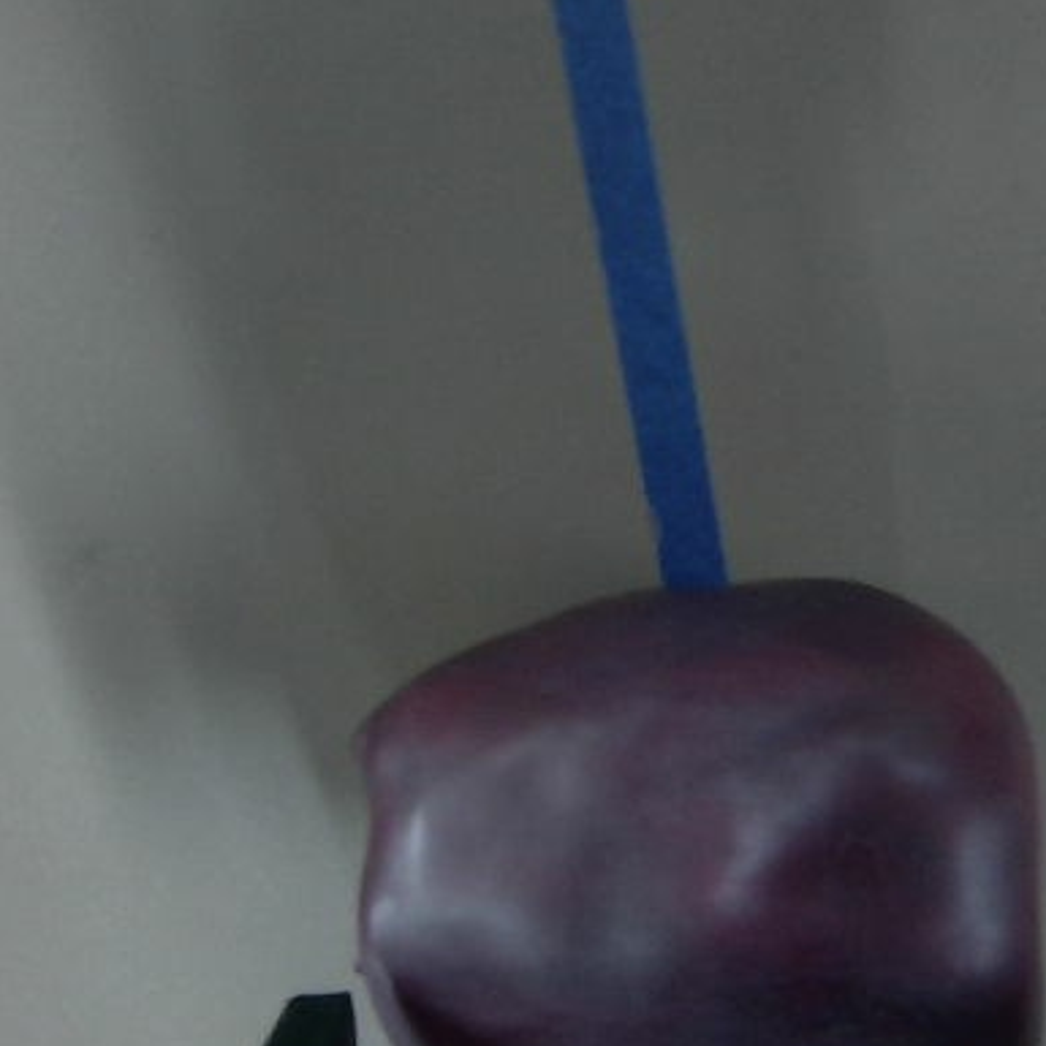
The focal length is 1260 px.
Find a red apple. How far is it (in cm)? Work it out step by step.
Position in the image: (702, 873)
Endpoints: (361, 897), (1032, 886)
Size in pixels = √((1032 − 361)² + (897 − 886)²) = 671 px
Actual size ≈ 7.6 cm
Distance = focal length × actual size ÷ size in pixels = 1260 × 7.6 ÷ 671 = 14.3 cm
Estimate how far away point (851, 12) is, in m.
0.169
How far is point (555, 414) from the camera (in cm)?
17.9
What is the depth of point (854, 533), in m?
0.188
